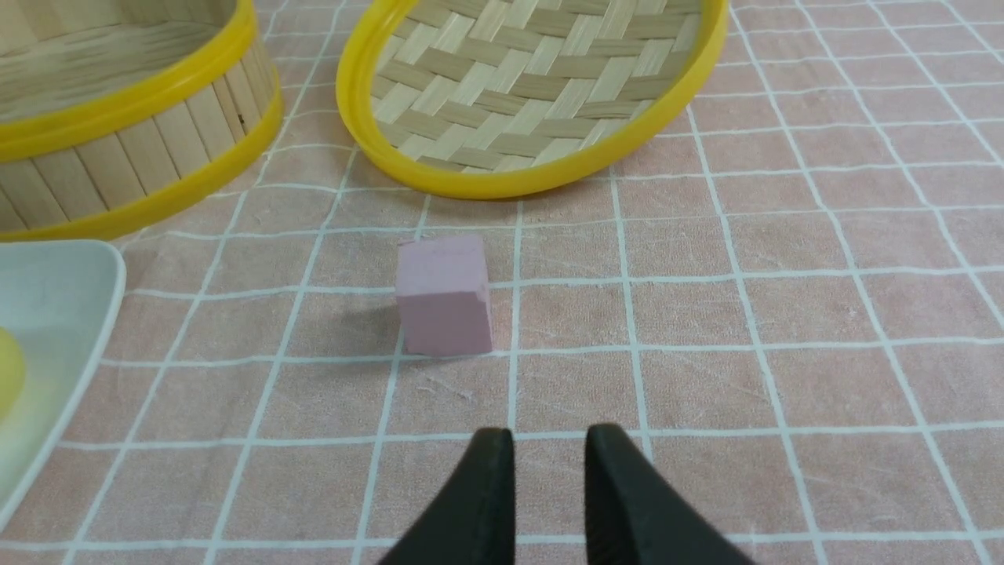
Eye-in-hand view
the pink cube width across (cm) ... 3.4
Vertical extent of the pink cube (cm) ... 3.6
